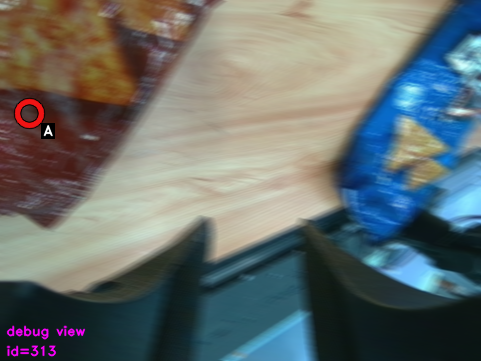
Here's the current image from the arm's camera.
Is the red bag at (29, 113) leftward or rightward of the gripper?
left
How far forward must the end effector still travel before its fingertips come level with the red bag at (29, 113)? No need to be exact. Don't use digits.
two centimetres
